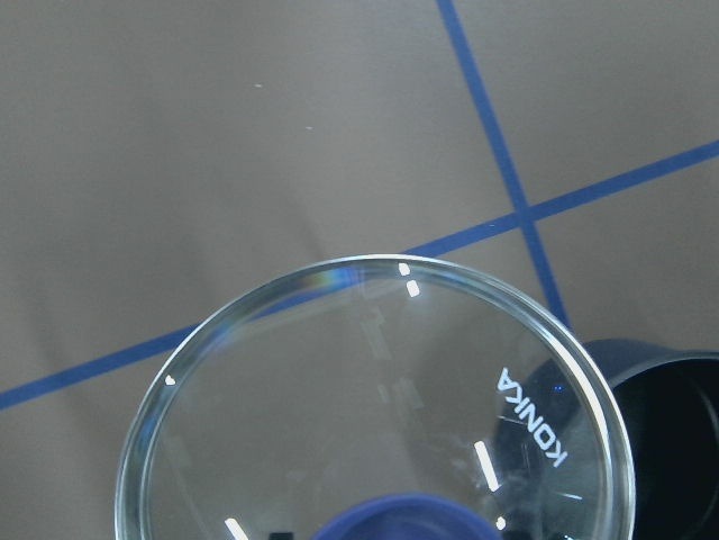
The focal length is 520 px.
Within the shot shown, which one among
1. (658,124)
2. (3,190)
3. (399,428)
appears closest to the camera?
(399,428)

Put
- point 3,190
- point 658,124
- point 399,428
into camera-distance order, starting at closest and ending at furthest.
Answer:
point 399,428, point 3,190, point 658,124

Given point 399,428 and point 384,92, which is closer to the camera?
point 399,428

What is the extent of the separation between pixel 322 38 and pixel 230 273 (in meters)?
0.161

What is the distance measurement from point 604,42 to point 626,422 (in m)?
0.250

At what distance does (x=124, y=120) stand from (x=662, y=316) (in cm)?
37.3

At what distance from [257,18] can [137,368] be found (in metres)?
0.234

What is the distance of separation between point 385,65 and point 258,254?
14.6 cm

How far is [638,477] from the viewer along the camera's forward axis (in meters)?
0.343

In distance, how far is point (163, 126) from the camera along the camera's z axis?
328 mm

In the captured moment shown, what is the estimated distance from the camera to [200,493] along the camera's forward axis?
0.688ft

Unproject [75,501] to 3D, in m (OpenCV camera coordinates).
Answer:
(-0.180, 0.146, 0.330)

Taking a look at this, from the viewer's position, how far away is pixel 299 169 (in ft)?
1.095

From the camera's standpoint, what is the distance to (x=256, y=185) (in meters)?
0.332

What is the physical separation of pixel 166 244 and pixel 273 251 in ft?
0.220

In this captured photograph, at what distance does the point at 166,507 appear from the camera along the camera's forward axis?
206 millimetres

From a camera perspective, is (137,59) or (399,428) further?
(137,59)

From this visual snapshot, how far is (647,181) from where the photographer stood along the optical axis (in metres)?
0.347

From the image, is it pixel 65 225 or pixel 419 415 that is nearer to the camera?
pixel 419 415

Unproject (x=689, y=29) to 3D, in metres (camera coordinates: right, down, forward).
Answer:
(0.220, -0.162, 0.346)

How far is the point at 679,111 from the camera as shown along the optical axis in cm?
34.7

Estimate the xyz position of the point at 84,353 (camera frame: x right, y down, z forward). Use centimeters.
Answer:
(-17.3, 5.1, 32.9)

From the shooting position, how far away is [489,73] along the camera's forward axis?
339 mm
